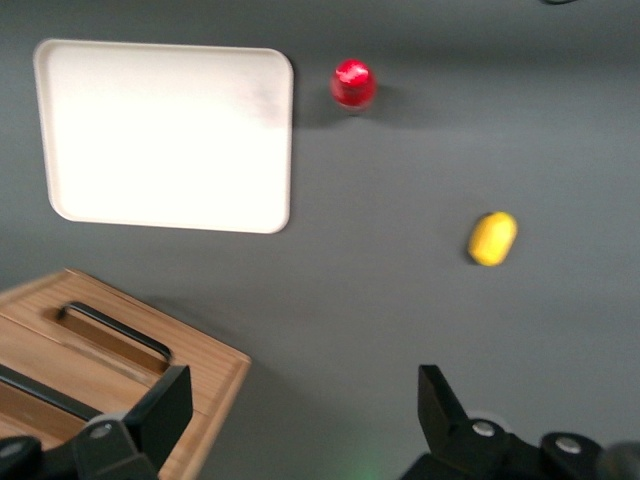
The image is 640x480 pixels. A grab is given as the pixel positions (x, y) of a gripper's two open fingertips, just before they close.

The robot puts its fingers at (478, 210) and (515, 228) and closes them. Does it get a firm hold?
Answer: Yes

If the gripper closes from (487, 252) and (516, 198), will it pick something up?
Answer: No

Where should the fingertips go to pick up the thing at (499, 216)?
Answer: [[479, 264], [499, 207]]

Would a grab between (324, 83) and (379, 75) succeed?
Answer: Yes

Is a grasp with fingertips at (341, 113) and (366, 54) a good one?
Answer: Yes

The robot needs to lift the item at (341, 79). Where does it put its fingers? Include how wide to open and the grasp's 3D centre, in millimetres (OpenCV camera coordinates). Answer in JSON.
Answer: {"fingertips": [[324, 81], [378, 91]], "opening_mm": 61, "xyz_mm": [30, -171, 427]}

